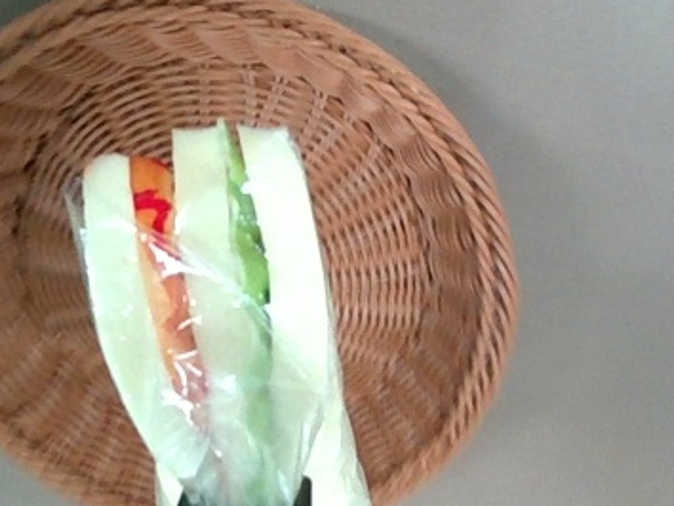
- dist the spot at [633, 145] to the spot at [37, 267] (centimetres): 31.3
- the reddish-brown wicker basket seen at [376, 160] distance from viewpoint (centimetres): 36.1
